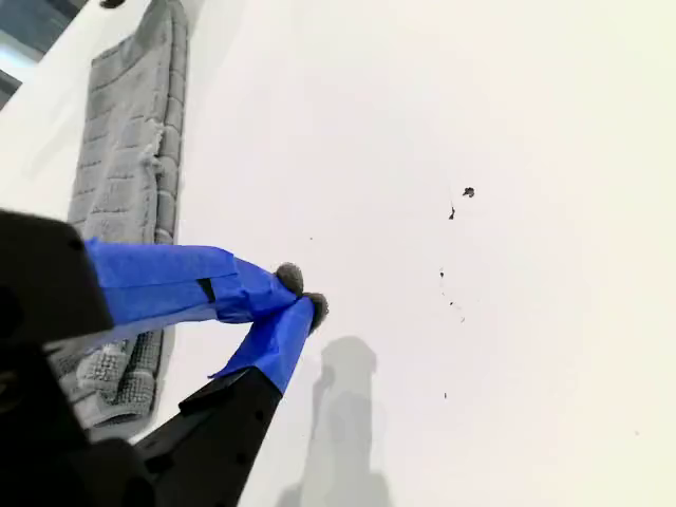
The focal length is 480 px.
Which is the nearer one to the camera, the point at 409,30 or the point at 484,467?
the point at 484,467

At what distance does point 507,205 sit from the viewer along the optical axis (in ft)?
0.500

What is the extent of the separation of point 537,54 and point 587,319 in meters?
0.096

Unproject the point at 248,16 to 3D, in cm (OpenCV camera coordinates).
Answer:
(-6.2, -15.8, 31.9)

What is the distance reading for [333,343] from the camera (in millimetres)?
173

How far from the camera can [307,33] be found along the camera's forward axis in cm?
26.5

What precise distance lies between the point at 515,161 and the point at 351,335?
81mm

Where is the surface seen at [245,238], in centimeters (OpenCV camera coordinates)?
(-4.6, -0.7, 22.5)

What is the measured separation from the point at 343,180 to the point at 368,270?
4.7 centimetres

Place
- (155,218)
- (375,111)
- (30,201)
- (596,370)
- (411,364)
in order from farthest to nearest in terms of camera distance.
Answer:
(30,201) > (155,218) > (375,111) > (411,364) > (596,370)

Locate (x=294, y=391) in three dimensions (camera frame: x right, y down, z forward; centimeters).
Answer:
(-1.8, 5.1, 17.5)

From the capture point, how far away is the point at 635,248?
0.126 metres

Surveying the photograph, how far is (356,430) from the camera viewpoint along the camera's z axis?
15.4cm

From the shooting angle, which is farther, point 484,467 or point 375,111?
point 375,111

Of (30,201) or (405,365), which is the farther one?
(30,201)

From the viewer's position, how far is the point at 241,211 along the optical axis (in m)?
0.235

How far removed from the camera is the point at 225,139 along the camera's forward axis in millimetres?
271

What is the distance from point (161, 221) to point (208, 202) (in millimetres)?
36

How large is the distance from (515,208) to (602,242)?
0.090 ft

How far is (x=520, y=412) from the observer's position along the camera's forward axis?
12.7 cm

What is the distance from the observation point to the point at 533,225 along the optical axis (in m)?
0.144

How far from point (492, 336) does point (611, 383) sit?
1.26 inches

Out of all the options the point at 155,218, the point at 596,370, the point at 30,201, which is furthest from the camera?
the point at 30,201
